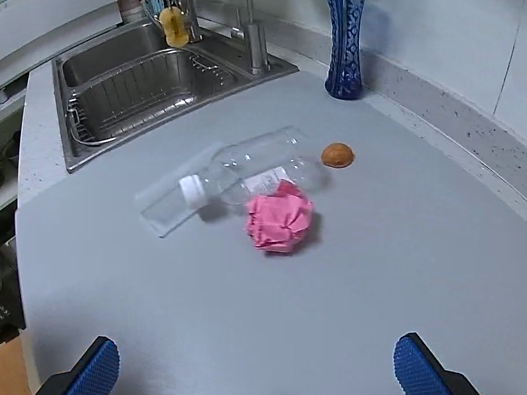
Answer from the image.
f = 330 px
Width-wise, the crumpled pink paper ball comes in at 60 millimetres.
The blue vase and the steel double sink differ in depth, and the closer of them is the blue vase.
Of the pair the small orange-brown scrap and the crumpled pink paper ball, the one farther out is the small orange-brown scrap.
